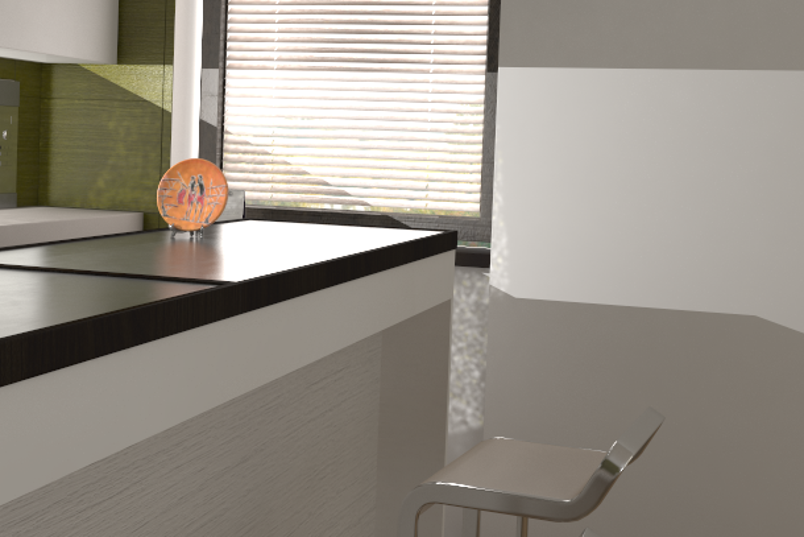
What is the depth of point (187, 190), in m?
2.838
